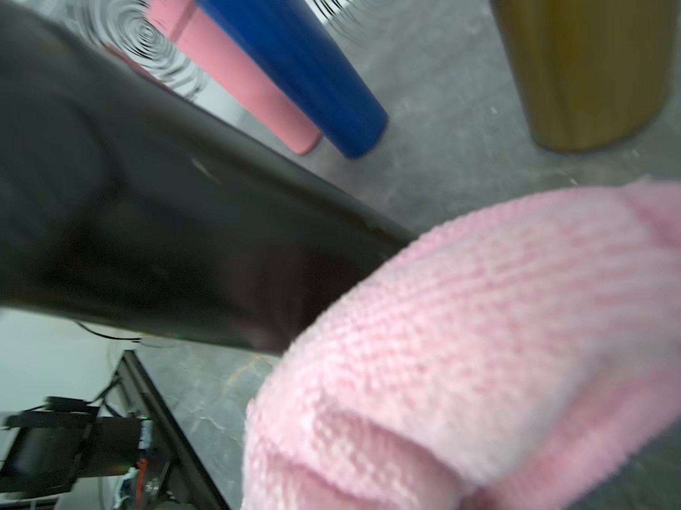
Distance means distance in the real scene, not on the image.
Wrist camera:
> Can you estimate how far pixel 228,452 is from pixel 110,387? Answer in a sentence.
Pixel 228,452 lies at a distance from pixel 110,387 of about 0.489 metres.
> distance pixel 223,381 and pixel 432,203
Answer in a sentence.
Between pixel 223,381 and pixel 432,203, the distance is 0.299 metres.
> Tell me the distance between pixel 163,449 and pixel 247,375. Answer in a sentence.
Between pixel 163,449 and pixel 247,375, the distance is 0.159 metres.
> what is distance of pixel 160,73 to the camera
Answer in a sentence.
Relative to the camera, pixel 160,73 sits at a depth of 0.663 metres.
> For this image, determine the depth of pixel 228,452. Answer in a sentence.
Pixel 228,452 sits 0.284 metres from the camera.
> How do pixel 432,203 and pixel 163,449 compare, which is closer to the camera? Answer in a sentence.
Weighing pixel 432,203 against pixel 163,449 for camera distance, the nearer is pixel 432,203.
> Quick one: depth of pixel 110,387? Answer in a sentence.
Along the camera's viewing axis, pixel 110,387 is 0.586 metres out.
